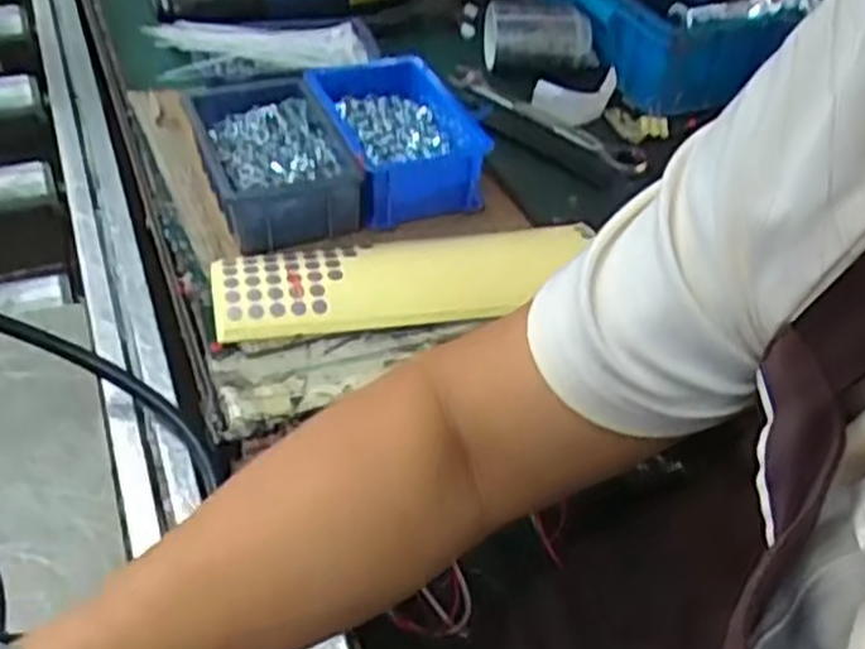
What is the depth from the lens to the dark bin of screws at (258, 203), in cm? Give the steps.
Edge pixels: (255, 82), (296, 246)
Physical size across the line of sight: about 12.3 cm
Size in the image = sqrt((296 - 255)^2 + (246 - 82)^2) = 169 px
Focal length: about 890 px
Depth = focal length * physical size / size in the image = 890 * 12.3 / 169 = 64.8 cm
